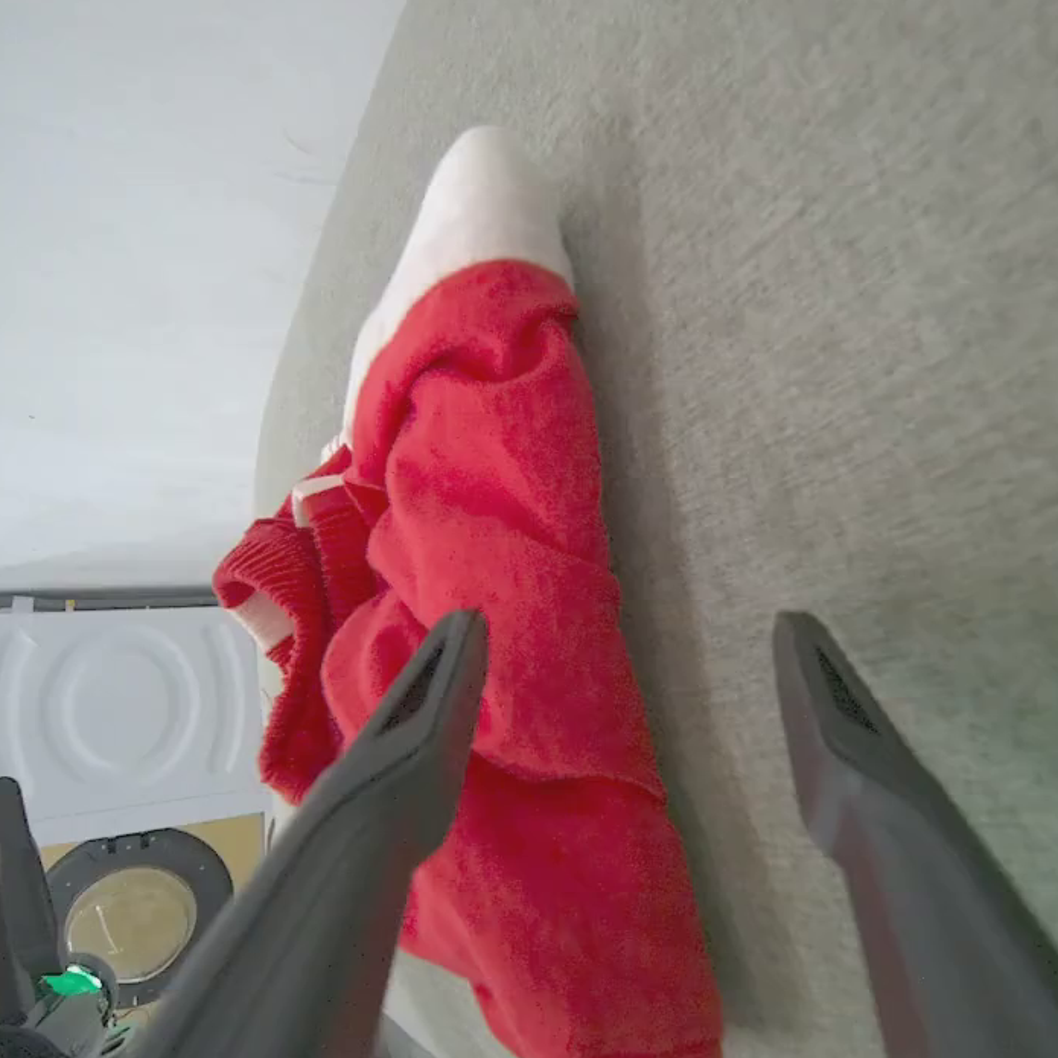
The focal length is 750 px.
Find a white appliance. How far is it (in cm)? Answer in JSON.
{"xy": [67, 723], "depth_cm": 141.9}
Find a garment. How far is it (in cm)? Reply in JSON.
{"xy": [486, 522], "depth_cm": 13.6}
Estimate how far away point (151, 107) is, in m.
0.506
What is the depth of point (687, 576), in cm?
13.4
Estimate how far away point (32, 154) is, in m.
0.523
